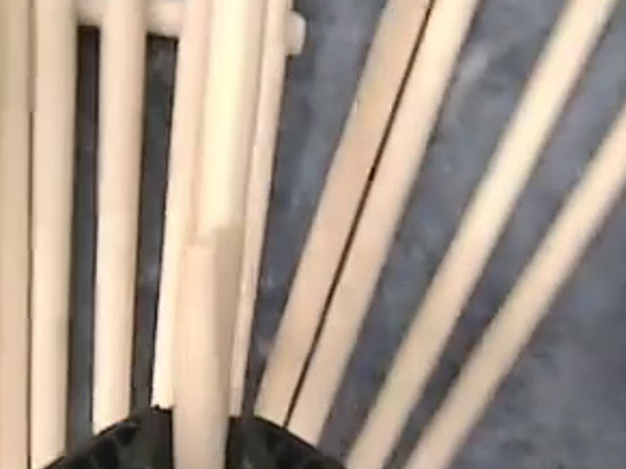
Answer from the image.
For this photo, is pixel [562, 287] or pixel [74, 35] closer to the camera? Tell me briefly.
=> Pixel [74, 35], I think.
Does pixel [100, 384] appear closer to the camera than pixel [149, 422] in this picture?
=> nope
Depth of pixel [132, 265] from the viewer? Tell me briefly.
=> 14.3 centimeters from the camera.
